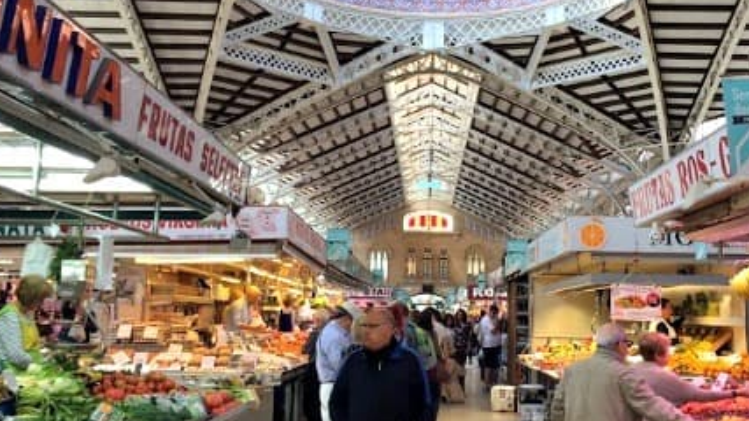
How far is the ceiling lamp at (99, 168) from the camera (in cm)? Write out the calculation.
Edge pixels: (82, 180), (121, 167)
Actual size ~ 19.2 cm
Size in pixels = sqrt((121 - 82)**2 + (180 - 167)**2) = 41 px
Focal length ~ 960 px
Distance from the camera = focal length * actual size / size in pixels = 960 * 19.2 / 41 = 449.6 cm
